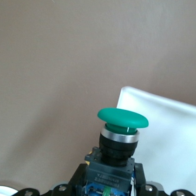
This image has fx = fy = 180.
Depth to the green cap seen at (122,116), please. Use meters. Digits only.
0.134
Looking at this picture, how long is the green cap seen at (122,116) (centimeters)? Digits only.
3.8
